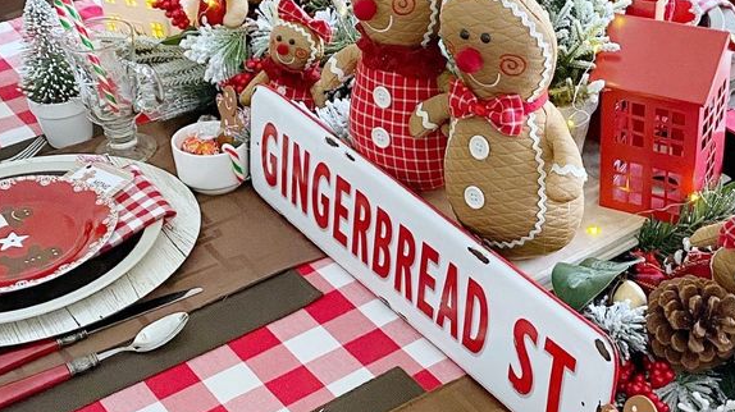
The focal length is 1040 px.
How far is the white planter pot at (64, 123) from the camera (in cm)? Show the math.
Edges: (27, 101), (92, 137)
Actual size ≈ 9.5 cm
Apparent size = √((92 − 27)² + (137 − 101)²) = 74 px
Distance from the camera = focal length × actual size / apparent size = 1040 × 9.5 / 74 = 133.5 cm
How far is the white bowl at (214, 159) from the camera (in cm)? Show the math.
Edges: (173, 158), (249, 158)
Actual size ≈ 8.8 cm
Apparent size = 249 − 173 = 76 px
Distance from the camera = focal length × actual size / apparent size = 1040 × 8.8 / 76 = 120.4 cm
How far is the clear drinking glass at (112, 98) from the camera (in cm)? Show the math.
Edges: (99, 19), (131, 159)
Actual size ≈ 17.7 cm
Apparent size = √((131 − 99)² + (159 − 19)²) = 144 px
Distance from the camera = focal length × actual size / apparent size = 1040 × 17.7 / 144 = 127.8 cm
